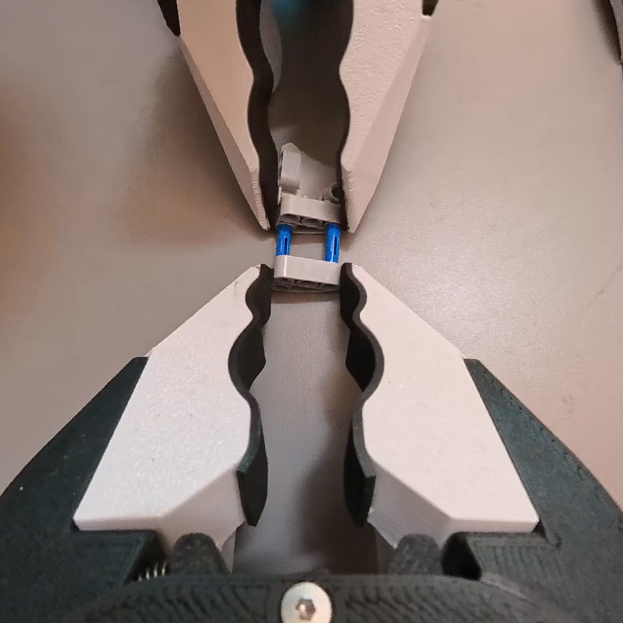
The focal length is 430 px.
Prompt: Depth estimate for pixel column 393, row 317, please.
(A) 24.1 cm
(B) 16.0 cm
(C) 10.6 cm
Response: C

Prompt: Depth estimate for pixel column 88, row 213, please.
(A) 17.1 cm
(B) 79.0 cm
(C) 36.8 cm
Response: A

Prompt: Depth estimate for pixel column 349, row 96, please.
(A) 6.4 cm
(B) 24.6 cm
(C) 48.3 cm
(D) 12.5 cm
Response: D

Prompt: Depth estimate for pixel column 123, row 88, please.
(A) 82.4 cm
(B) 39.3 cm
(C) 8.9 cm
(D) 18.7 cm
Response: D

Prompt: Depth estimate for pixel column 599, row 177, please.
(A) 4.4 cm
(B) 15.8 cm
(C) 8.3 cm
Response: B

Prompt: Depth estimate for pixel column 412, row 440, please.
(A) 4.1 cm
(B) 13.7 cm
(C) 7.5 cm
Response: C

